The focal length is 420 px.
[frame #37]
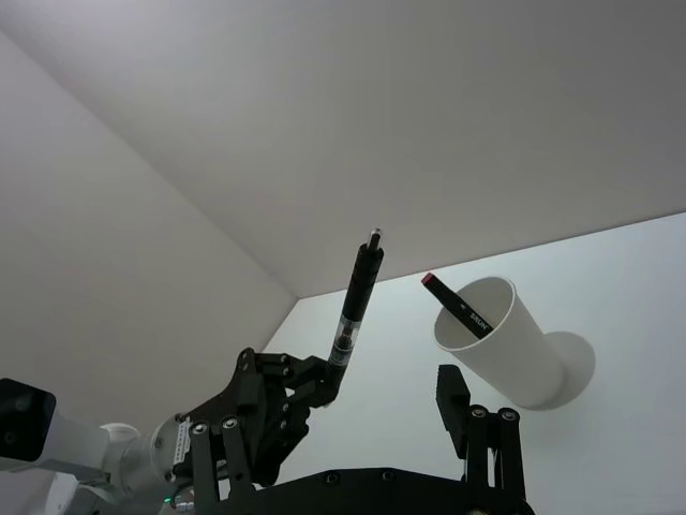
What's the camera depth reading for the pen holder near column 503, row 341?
35.5 cm.

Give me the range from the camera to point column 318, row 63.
54.8 cm.

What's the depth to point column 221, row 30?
58.2 cm.

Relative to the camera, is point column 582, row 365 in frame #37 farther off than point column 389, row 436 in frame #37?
No.

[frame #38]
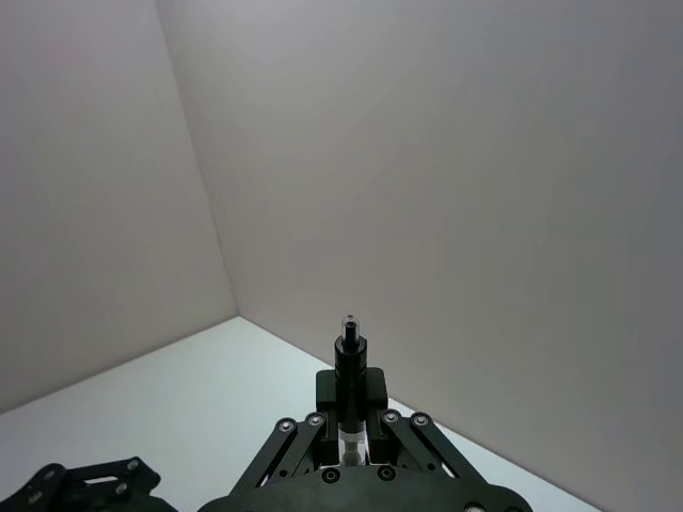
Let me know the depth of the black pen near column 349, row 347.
13.8 cm.

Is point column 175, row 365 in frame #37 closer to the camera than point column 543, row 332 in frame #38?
No.

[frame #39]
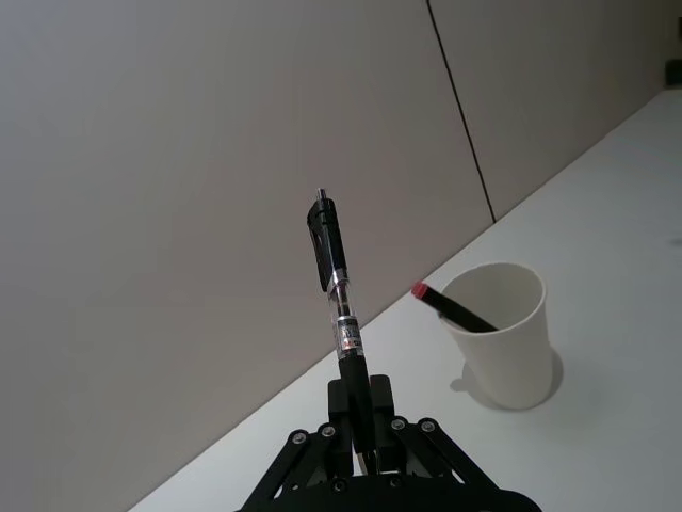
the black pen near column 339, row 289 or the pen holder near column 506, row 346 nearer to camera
The black pen.

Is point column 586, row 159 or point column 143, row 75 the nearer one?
Point column 143, row 75.

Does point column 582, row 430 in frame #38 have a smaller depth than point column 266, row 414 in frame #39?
Yes.

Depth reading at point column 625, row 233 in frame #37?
48.4 cm.

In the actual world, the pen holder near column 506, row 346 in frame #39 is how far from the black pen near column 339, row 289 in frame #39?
19.3 cm.

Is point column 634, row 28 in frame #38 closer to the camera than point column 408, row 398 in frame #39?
Yes.

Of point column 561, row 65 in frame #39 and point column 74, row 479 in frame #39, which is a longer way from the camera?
Point column 561, row 65 in frame #39.

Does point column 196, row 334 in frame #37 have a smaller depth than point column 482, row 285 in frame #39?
No.

